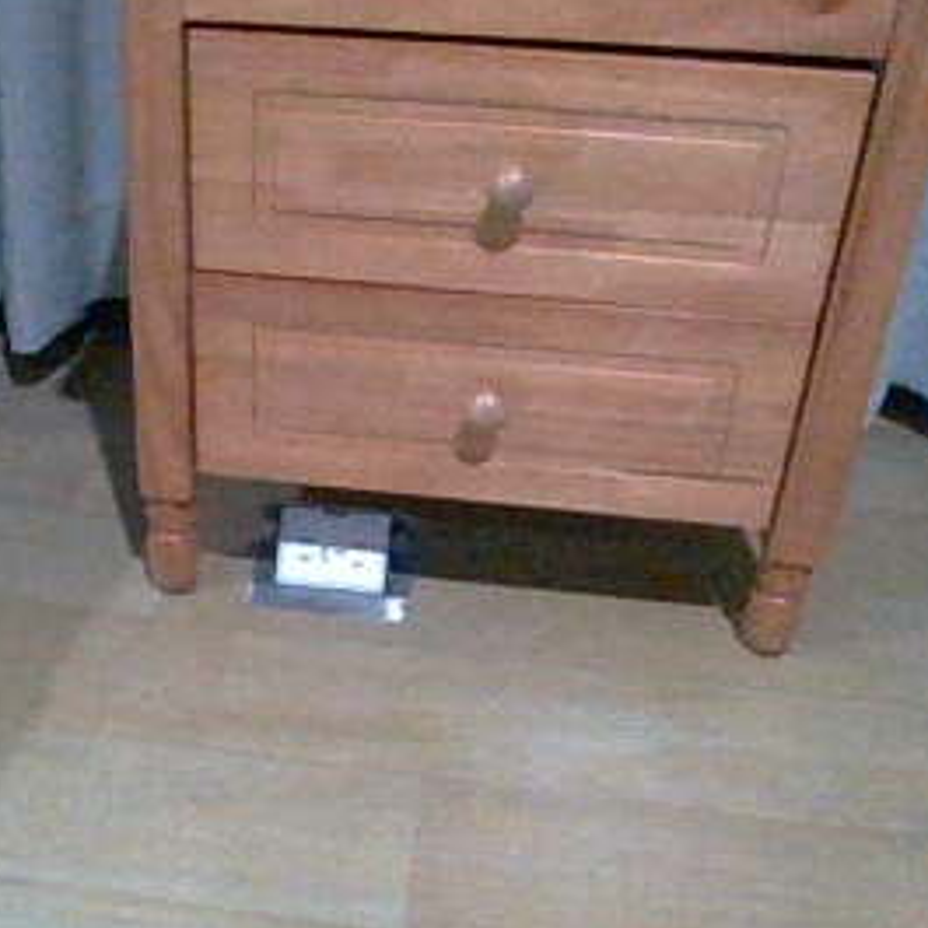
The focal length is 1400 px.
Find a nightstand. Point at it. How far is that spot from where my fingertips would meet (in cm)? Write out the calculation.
Where the fingertips would meet: at (429, 805), depth ≈ 10.2 cm
Nightstand: at (537, 113), depth ≈ 76.3 cm
Forward = object depth - fingertip depth = 76.3 - 10.2 = 66.1 cm
Right of the fingertips ≈ 11.7 cm
Down from the fingertips ≈ -23.8 cm
Distance = sqrt(forward^2 + right^2 + down^2) = sqrt(66.1^2 + 11.7^2 + (-23.8)^2) = 71.2 cm
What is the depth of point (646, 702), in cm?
89.5
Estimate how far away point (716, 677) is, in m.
0.918
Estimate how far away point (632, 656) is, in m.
0.933
